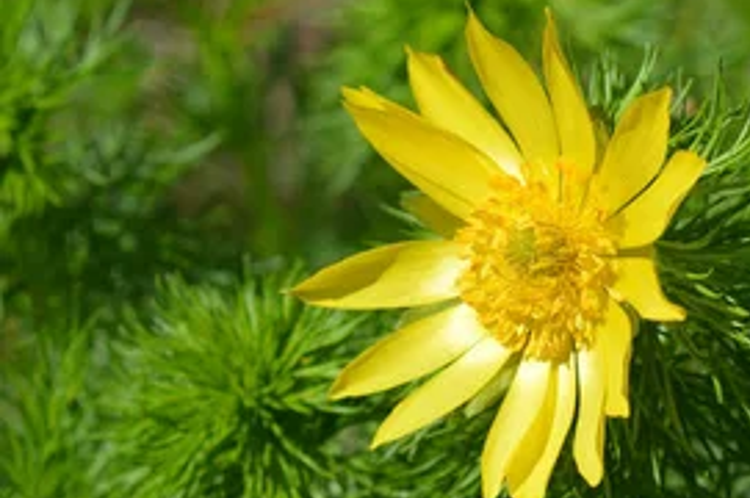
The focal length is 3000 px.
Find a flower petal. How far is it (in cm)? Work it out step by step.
Location: (568, 103)
Endpoints: (546, 15), (585, 170)
Span in the image = √((585 − 546)² + (170 − 15)²) = 160 px
Actual span ≈ 1.7 cm
Distance from the camera = focal length × actual span ÷ span in the image = 3000 × 1.7 ÷ 160 = 31.9 cm
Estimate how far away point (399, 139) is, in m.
0.337
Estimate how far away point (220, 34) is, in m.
0.442
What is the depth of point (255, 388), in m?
0.354
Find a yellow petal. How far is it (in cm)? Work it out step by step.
Location: (388, 278)
Endpoints: (294, 291), (463, 264)
Span in the image = √((463 − 294)² + (291 − 264)²) = 171 px
Actual span ≈ 2.0 cm
Distance from the camera = focal length × actual span ÷ span in the image = 3000 × 2.0 ÷ 171 = 35.1 cm
